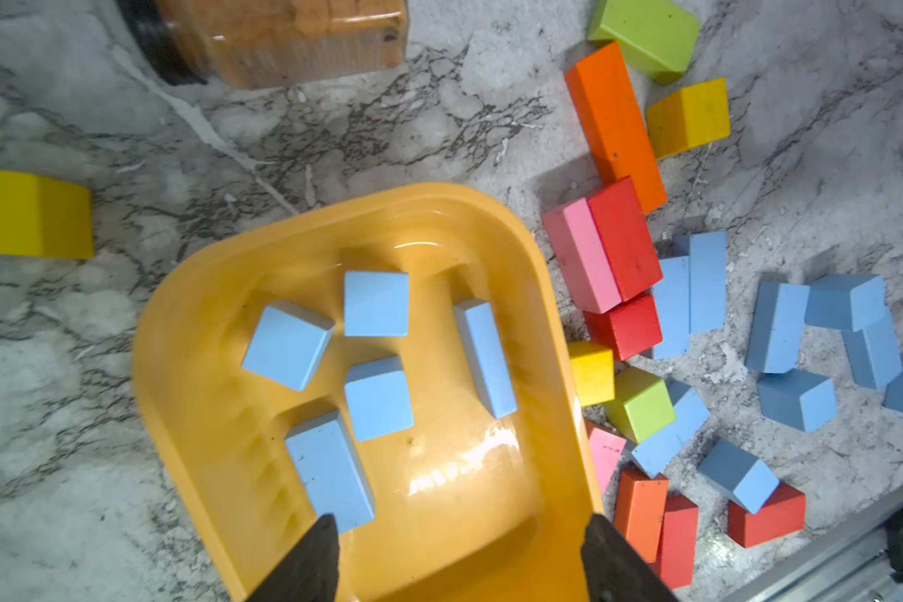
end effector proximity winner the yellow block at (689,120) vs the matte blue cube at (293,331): the matte blue cube
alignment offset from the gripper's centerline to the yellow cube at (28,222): left by 16.5 centimeters, up by 5.8 centimeters
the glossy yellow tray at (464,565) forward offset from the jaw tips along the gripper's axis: 8.2 centimeters
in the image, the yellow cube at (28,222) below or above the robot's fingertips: above
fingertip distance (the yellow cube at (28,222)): 19.3 centimeters
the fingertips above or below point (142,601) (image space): above
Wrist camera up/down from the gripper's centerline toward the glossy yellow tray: down
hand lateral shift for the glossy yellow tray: right by 0.5 centimeters
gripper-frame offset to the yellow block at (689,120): right by 12.6 centimeters, up by 9.2 centimeters, forward by 16.1 centimeters
